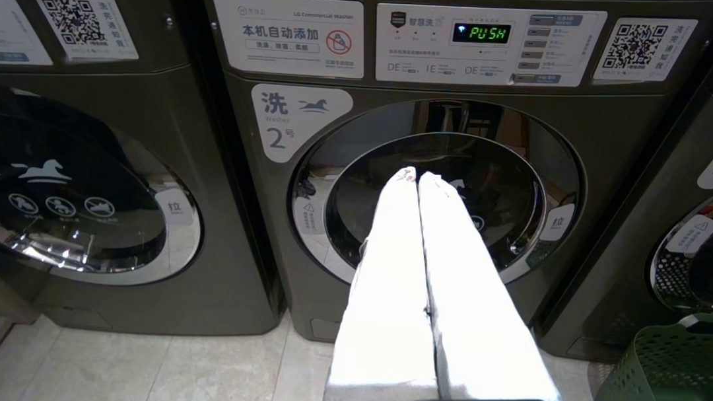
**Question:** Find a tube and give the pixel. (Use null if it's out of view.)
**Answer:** null

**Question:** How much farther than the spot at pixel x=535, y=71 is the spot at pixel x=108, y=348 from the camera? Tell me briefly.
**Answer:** Roughly 27.2 in farther from the camera.

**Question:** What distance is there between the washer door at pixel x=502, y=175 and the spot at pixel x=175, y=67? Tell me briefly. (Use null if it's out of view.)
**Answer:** About 20.9 in, straight-line.

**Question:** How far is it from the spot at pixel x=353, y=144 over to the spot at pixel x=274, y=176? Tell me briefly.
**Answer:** 6.1 in or so.

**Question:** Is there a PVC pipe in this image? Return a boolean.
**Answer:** False

